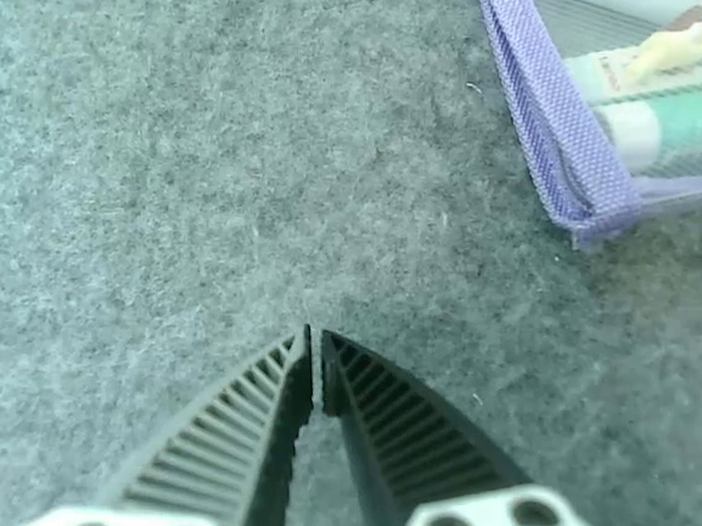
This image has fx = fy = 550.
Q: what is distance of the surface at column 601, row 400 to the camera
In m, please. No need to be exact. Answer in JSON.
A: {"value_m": 0.15}
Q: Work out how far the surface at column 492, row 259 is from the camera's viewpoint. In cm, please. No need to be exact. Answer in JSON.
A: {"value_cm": 16}
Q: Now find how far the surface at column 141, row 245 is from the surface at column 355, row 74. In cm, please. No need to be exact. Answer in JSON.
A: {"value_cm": 8}
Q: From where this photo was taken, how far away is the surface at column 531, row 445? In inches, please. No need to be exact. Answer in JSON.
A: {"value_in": 6}
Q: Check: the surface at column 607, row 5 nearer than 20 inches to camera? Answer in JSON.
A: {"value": true}
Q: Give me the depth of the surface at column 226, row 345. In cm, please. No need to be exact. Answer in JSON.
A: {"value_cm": 15}
